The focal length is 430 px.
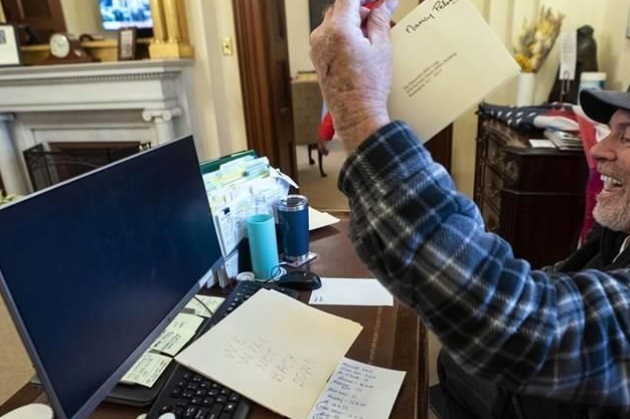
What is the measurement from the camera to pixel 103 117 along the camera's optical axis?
10.8 ft

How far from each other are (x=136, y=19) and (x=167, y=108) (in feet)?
2.47

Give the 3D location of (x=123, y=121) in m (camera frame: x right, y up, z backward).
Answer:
(-1.33, 0.63, -3.25)

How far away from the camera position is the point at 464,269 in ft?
1.53

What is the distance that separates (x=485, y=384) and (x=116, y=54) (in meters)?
3.11

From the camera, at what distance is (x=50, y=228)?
0.58 m

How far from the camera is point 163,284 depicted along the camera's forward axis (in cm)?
79

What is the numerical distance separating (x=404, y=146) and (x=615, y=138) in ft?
1.85

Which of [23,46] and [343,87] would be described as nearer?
[343,87]

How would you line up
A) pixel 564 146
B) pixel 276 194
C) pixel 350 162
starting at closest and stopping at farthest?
pixel 350 162 → pixel 276 194 → pixel 564 146

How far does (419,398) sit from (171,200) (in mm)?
558

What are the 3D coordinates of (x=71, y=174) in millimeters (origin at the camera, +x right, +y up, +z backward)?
(-1817, 270, -3558)

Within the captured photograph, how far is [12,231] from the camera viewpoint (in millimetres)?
530

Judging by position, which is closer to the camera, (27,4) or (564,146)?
(564,146)

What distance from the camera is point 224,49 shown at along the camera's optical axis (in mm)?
3025

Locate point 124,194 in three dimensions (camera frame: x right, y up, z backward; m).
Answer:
(-0.29, 0.02, -0.71)

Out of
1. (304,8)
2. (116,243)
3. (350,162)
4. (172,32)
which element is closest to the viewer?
(350,162)

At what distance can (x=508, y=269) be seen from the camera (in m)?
0.48

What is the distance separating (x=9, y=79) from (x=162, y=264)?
3.09 meters

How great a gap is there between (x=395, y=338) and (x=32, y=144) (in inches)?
140

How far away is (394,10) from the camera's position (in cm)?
71

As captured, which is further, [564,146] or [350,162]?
[564,146]

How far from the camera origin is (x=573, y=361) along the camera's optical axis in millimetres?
454
